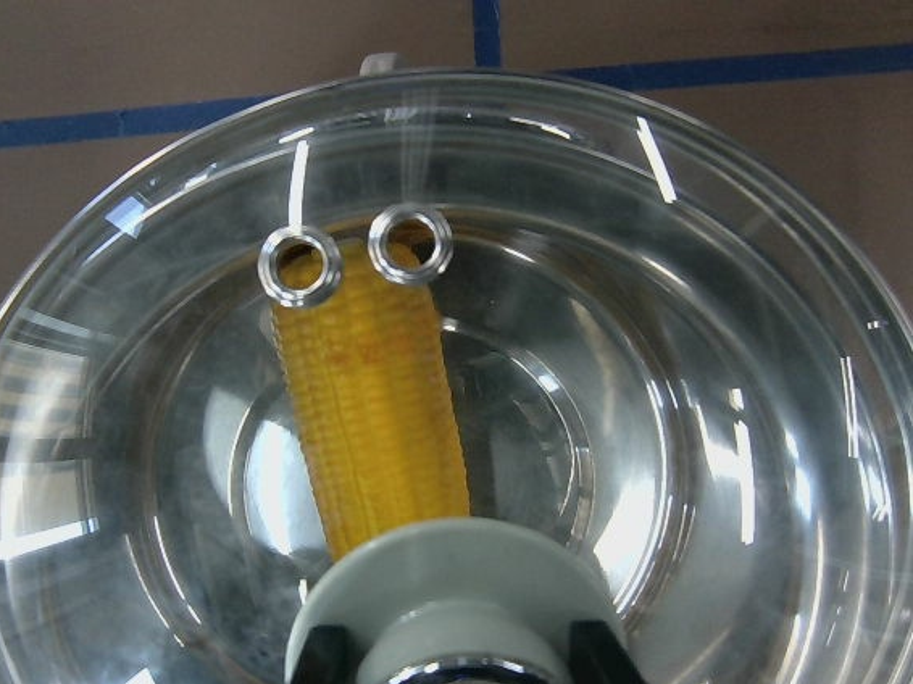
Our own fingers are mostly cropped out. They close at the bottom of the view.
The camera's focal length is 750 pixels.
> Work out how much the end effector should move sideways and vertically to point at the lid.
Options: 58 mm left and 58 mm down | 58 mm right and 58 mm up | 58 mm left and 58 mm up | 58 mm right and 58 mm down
58 mm right and 58 mm up
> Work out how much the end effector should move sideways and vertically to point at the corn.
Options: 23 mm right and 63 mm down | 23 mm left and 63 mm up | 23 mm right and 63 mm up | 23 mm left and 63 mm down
23 mm left and 63 mm up
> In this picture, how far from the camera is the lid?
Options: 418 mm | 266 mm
266 mm
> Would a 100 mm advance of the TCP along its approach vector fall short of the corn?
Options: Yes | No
No
